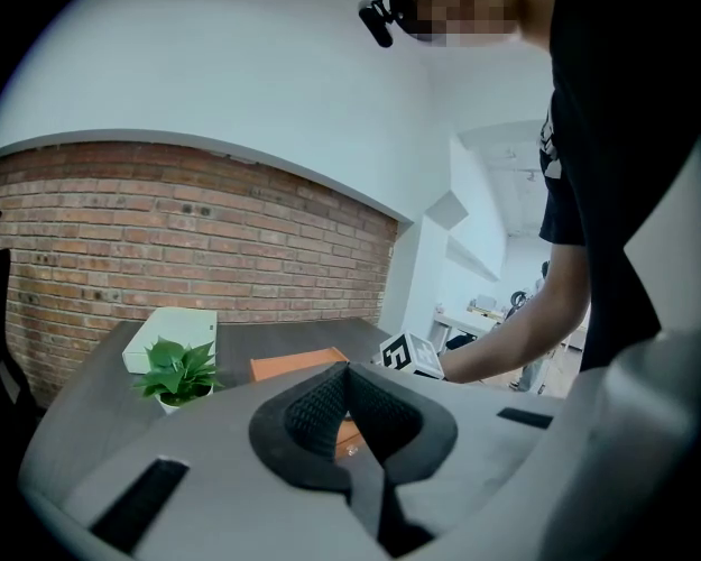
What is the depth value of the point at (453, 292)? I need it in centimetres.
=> 209.1 centimetres.
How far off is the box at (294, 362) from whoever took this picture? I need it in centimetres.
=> 40.5 centimetres.
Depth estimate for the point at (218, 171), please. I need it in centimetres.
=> 48.8 centimetres.
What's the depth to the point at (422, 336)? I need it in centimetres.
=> 128.3 centimetres.
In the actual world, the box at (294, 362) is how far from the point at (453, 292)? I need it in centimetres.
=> 228.6 centimetres.
